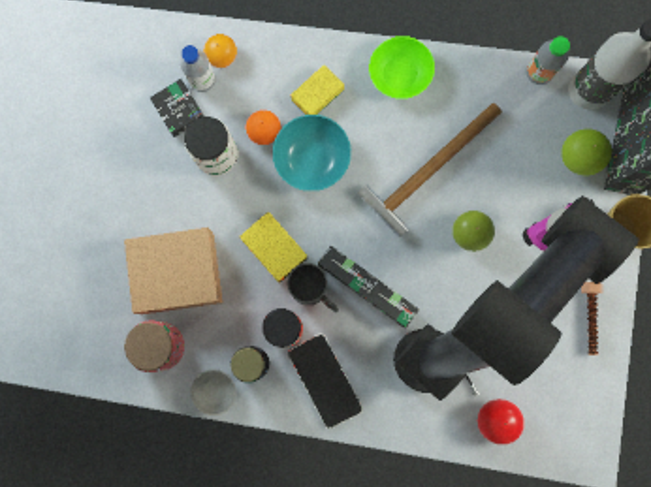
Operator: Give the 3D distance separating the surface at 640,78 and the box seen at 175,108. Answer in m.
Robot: Approximately 0.82 m
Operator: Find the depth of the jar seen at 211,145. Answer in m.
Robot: Approximately 1.41 m
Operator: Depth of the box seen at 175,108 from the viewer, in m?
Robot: Approximately 1.53 m
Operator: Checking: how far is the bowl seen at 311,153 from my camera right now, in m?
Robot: Approximately 1.54 m
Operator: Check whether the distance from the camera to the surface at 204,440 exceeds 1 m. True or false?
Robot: True
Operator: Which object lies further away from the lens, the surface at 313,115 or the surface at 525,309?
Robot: The surface at 313,115
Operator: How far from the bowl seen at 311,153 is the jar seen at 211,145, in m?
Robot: Approximately 0.22 m
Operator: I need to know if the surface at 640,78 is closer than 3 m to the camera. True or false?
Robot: True
